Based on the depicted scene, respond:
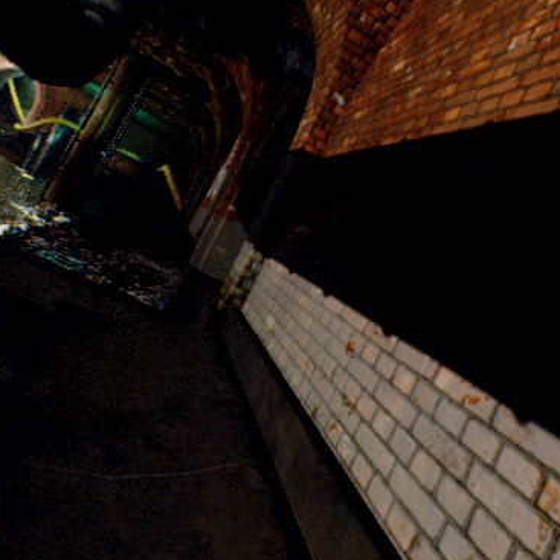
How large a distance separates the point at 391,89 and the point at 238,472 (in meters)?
2.76

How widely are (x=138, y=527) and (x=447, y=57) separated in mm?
2866

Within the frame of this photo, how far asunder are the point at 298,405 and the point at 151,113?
2254cm

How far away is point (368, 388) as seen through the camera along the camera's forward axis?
7.05 feet

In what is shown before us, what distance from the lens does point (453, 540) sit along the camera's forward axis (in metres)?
1.46

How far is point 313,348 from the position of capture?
2820 mm

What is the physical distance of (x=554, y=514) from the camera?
4.00 feet

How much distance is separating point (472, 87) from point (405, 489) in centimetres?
189

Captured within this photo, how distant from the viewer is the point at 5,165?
28401 mm

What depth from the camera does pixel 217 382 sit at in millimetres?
3283

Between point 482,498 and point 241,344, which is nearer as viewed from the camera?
point 482,498

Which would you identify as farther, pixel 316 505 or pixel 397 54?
pixel 397 54

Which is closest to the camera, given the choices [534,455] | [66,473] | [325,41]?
[534,455]

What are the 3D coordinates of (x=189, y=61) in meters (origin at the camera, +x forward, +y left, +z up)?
(12.22, 2.37, 5.79)

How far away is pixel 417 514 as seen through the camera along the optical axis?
1.62 metres

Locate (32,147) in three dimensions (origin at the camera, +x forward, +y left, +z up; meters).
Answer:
(27.74, 14.14, 7.76)

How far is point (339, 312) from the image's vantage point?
2712 millimetres

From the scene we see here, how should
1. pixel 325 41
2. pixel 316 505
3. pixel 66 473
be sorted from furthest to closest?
pixel 325 41 → pixel 66 473 → pixel 316 505

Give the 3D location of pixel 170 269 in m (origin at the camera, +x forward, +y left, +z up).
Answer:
(8.94, 1.95, 0.26)

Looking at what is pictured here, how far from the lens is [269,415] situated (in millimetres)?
2729

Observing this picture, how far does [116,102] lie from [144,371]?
14113 millimetres

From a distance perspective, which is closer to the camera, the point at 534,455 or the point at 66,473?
the point at 534,455

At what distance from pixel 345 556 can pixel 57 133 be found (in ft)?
94.2
